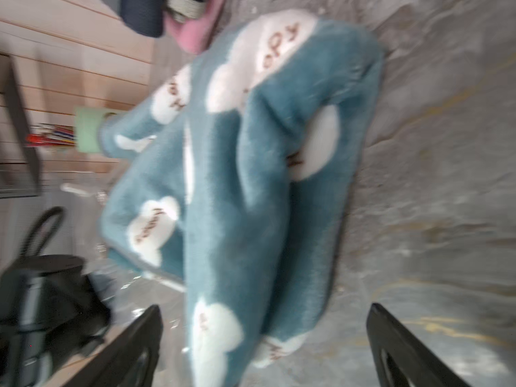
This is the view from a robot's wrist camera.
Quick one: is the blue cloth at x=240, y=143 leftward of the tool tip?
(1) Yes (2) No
1

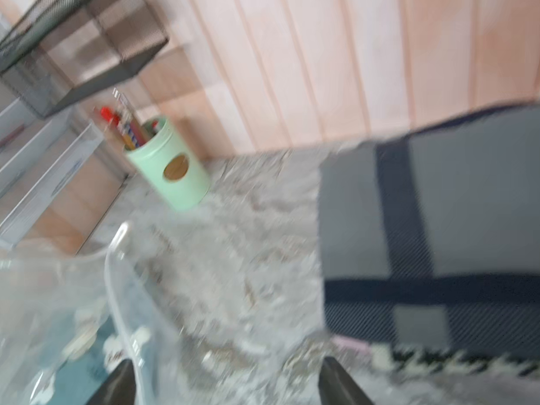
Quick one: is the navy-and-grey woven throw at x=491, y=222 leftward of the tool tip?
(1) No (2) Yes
1

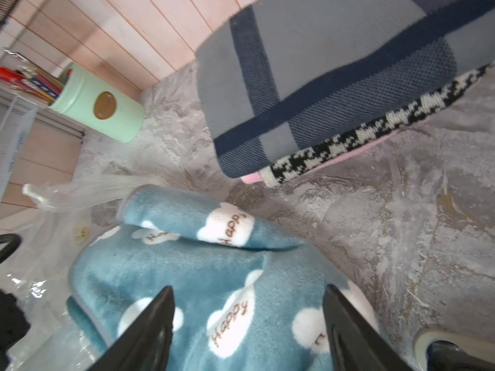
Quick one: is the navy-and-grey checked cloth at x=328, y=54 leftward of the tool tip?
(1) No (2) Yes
1

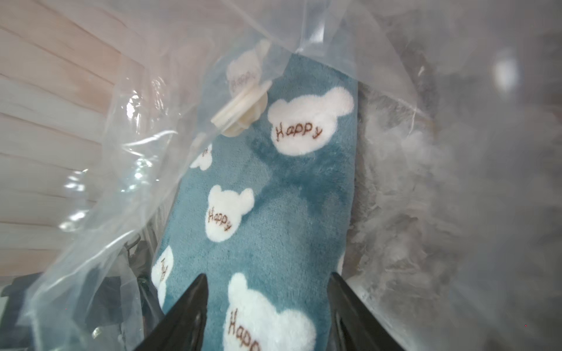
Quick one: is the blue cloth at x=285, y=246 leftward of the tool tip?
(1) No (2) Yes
1

